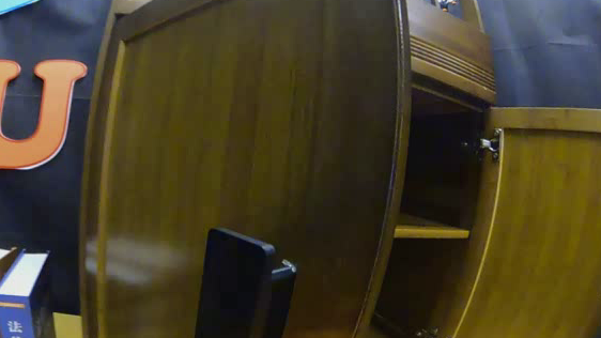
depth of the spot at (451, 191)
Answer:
53.4 centimeters
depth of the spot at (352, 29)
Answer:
12.7 centimeters
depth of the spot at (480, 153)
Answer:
48.1 centimeters
